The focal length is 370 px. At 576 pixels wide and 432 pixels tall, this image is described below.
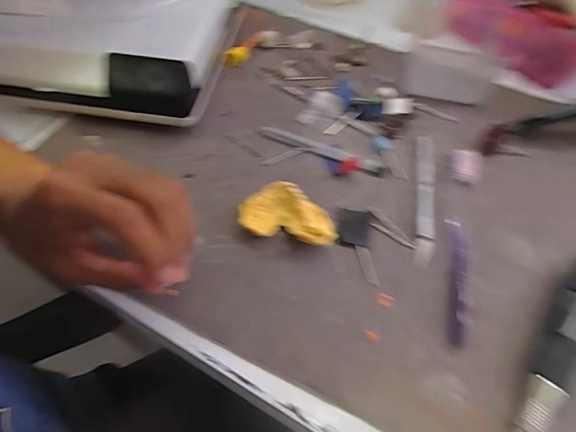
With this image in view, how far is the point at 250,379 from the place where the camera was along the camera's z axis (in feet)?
0.812

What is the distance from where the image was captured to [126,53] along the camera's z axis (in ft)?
1.037

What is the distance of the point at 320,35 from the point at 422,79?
0.134m

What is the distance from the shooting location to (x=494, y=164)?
35.2 centimetres

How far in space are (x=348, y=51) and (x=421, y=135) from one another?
14.8 centimetres

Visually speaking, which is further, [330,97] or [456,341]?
[330,97]

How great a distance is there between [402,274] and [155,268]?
0.618 feet

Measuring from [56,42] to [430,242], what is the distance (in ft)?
1.190

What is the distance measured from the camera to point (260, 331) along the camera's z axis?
0.857ft

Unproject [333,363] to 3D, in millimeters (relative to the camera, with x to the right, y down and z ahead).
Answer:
(32, 103, 255)

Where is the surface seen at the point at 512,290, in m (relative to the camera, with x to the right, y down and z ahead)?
(0.176, 0.059, 0.289)

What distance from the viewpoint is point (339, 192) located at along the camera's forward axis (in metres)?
0.331

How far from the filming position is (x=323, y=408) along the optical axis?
241 mm

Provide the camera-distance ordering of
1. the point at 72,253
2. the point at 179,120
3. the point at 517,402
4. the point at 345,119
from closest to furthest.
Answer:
the point at 72,253, the point at 517,402, the point at 179,120, the point at 345,119

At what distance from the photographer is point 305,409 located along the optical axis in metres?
0.240

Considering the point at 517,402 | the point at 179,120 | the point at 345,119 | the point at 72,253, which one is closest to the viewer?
the point at 72,253

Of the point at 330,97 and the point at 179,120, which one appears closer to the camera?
the point at 179,120

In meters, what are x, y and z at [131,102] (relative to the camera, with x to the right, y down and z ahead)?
(-0.138, -0.100, 0.324)

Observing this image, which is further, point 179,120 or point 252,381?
point 179,120

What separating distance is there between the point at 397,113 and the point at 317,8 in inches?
9.00

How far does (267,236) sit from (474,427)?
0.189 metres

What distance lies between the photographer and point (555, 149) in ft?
1.208

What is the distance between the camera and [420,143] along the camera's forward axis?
0.362 meters
